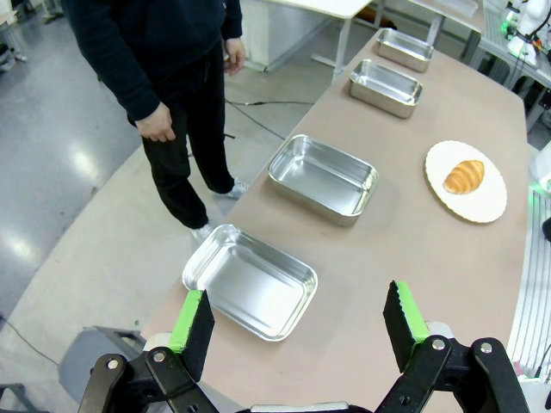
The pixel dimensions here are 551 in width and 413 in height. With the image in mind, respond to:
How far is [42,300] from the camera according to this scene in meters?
1.319

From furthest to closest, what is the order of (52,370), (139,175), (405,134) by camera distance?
(139,175) → (52,370) → (405,134)

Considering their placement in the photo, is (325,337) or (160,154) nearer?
(325,337)

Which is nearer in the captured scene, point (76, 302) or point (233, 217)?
point (233, 217)

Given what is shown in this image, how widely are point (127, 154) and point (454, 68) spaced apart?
1.807 metres

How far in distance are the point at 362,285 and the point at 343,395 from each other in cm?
18.6

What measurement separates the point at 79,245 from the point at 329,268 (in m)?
1.528

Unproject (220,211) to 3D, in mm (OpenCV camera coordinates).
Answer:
(-280, 0, 1586)

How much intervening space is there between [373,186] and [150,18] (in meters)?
0.584

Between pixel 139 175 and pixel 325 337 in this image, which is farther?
pixel 139 175

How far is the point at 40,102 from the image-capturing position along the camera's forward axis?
209.9cm

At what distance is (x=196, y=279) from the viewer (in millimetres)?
482

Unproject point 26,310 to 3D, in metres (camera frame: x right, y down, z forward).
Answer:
(-1.385, 0.550, 1.277)

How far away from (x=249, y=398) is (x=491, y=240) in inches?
22.03

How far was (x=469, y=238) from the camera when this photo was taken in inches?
21.76

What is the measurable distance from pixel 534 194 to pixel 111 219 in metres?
1.951

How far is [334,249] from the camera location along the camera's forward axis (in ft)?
1.764

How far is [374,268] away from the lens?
521 mm

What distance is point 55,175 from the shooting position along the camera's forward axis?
5.634ft

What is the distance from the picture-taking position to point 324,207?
1.735ft

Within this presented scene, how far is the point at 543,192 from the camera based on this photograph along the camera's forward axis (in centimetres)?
78.1

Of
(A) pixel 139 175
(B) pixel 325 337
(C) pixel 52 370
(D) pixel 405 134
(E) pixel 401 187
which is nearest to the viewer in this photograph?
(B) pixel 325 337

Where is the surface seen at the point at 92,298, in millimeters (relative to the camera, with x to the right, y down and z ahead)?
(-928, 441, 1357)
